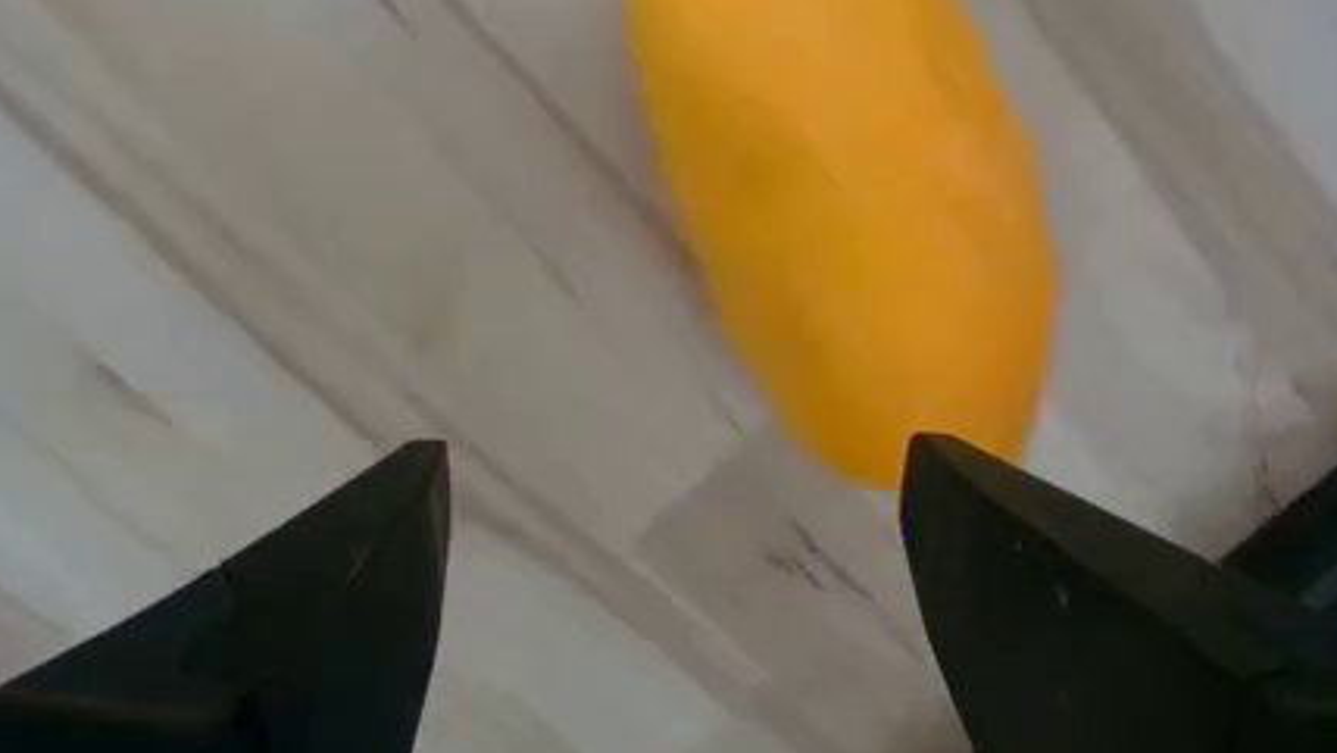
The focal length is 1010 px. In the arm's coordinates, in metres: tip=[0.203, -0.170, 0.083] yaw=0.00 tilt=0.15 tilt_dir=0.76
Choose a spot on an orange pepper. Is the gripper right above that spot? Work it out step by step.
Orange pepper: pixel (848, 164)
Going straight down, the gripper lands at: (591, 285)
Error right in the picture ≈ 0.035 m
Error up in the picture ≈ 0.028 m
Picture right, in the arm's axes = (cos(yaw), sin(yaw)) = (cos(0.00), sin(0.00)) = (1.000, 0.000)
Picture up, in the arm's axes = (-sin(yaw), cos(yaw)) = (0.000, 1.000)
Move = error right × picture right + error up × picture up = 0.035 × (1.000, 0.000) + 0.028 × (0.000, 1.000) = (0.035, 0.028) m
New position = tip + move = (0.203, -0.170) + (0.035, 0.028) = (0.238, -0.142) m
Distance to move = √(0.035² + 0.028²) = 0.045 m
Lined up (within 0.02 m)? 0.045 ≥ 0.02, so no
